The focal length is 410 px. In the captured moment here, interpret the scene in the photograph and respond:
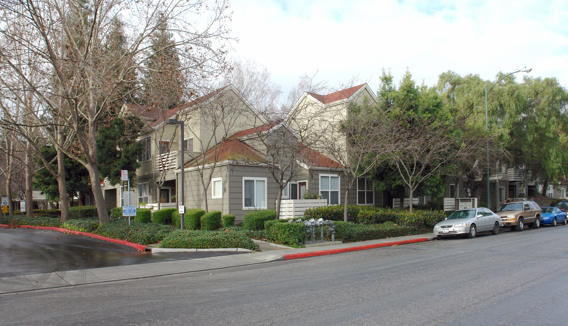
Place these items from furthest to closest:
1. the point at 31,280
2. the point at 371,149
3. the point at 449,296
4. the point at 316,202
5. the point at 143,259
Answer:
the point at 316,202
the point at 371,149
the point at 143,259
the point at 31,280
the point at 449,296

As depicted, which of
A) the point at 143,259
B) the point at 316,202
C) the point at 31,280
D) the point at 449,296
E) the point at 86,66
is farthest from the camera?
the point at 316,202

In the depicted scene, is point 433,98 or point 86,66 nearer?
point 86,66

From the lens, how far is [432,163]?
22984mm

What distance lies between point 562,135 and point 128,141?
36227 millimetres

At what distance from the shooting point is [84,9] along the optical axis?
713 inches

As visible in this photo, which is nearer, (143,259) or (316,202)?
(143,259)

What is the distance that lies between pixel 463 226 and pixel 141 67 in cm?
1556

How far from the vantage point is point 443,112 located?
23.5m

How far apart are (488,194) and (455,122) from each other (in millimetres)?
5732

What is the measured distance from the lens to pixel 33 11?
15078 mm

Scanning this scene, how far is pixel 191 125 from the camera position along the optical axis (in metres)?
26.0

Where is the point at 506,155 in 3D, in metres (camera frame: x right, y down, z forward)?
(14.30, -0.45, 26.31)

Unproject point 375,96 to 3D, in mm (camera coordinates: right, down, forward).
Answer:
(6189, -4542, 27766)

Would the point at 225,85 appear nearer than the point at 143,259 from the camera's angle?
No

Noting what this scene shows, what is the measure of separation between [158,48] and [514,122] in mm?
28179

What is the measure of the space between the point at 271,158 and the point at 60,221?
1361 centimetres

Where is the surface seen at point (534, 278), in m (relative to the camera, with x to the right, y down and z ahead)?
(5.50, 2.53, 8.97)

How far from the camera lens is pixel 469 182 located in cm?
3475

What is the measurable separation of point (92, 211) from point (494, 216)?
26.1 m

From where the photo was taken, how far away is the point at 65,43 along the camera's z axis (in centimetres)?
1817

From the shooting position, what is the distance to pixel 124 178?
57.0ft

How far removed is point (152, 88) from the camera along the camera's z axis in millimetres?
17250
